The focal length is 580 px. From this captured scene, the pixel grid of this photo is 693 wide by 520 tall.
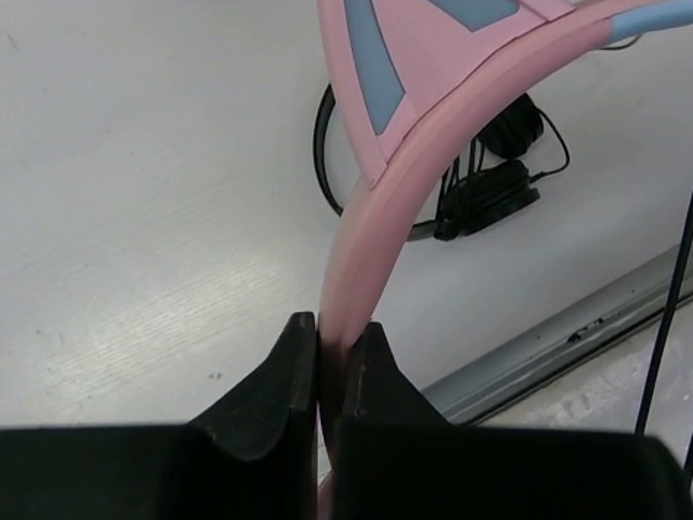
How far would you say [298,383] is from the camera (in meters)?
0.098

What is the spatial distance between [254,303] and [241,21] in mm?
220

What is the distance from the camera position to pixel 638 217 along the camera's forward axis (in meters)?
0.458

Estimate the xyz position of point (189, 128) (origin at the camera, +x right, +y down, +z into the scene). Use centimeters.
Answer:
(-11.9, -10.0, 44.2)

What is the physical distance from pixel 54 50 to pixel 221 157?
150 millimetres

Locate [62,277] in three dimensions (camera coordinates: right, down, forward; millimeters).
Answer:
(-209, 13, 428)

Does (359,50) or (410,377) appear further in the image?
(410,377)

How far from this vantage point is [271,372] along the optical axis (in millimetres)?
103

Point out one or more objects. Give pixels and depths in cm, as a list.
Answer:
- pink headband (380, 216): 11.8 cm

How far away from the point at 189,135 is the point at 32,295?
164 millimetres

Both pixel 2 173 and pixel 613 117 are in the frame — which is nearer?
pixel 2 173

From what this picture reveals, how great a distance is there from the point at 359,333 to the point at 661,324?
1.320ft

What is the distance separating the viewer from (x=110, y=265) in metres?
0.431

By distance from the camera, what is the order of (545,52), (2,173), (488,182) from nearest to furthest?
1. (545,52)
2. (488,182)
3. (2,173)

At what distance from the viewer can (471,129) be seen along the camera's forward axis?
0.115 m

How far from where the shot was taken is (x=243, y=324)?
0.433m

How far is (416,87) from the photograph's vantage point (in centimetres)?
11.5

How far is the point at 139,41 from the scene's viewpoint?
0.445 m
